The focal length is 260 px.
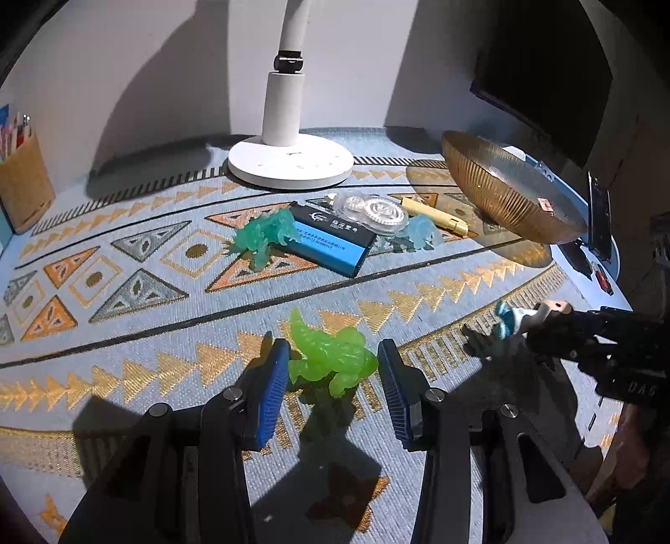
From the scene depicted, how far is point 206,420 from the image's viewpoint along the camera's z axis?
0.063m

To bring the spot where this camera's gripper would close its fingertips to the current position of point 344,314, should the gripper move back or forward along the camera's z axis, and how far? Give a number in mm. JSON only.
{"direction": "forward", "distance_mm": 37}

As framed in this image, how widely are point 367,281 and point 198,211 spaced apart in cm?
16.9

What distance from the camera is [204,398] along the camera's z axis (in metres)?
0.116

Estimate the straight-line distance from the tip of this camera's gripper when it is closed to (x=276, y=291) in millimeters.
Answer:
62

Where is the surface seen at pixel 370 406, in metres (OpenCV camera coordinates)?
(0.021, 0.070, 0.129)

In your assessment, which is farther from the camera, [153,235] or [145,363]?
[153,235]

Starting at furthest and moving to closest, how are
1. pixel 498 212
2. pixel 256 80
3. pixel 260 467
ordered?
1. pixel 256 80
2. pixel 498 212
3. pixel 260 467

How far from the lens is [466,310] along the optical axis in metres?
0.186

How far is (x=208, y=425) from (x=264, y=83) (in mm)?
399

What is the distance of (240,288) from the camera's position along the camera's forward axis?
0.551ft

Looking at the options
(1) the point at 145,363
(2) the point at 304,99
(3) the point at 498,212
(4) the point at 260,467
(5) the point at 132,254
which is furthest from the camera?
(2) the point at 304,99

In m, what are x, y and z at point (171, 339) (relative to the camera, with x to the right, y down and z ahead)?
(-0.099, 0.037, 0.133)

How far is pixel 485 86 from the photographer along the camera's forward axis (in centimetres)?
28.4

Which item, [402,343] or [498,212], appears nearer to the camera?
[402,343]

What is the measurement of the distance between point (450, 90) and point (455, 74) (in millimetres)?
40

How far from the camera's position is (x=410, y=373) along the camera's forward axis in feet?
0.297

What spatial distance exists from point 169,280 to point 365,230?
160 mm

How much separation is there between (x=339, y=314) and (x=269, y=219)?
86 mm

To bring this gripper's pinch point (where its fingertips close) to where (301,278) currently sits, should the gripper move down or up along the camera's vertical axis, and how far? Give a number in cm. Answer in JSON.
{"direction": "up", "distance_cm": 3.5}

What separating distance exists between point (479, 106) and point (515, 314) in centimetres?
56.1

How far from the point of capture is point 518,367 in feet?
0.511

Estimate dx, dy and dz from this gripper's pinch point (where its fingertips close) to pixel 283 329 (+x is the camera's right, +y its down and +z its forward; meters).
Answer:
(-0.029, -0.004, 0.023)

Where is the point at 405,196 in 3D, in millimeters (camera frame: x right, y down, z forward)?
(88, -100, 291)

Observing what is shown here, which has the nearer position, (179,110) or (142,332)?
(142,332)

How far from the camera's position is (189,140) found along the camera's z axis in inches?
11.86

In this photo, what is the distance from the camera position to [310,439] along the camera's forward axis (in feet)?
0.370
